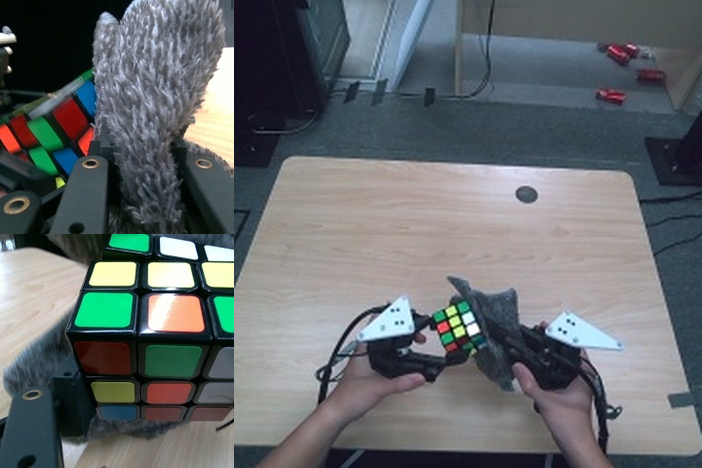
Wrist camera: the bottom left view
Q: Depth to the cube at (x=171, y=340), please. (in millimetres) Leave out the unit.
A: 51
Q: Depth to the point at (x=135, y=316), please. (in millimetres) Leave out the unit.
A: 54
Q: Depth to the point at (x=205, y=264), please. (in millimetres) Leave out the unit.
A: 66
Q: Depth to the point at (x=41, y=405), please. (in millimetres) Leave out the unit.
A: 68
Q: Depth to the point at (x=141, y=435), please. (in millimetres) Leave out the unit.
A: 191
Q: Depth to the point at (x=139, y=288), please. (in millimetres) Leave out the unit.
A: 62
